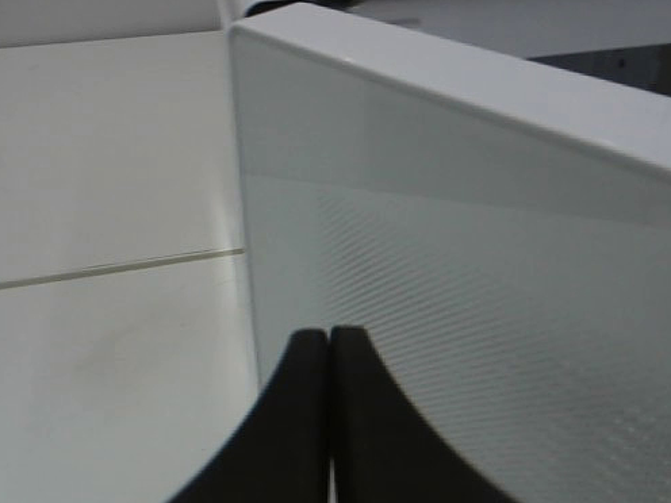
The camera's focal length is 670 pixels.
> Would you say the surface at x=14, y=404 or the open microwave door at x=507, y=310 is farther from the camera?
the surface at x=14, y=404
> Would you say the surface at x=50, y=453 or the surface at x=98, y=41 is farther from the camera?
the surface at x=98, y=41
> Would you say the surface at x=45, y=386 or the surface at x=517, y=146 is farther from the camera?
the surface at x=45, y=386
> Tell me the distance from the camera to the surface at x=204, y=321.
50.0 cm
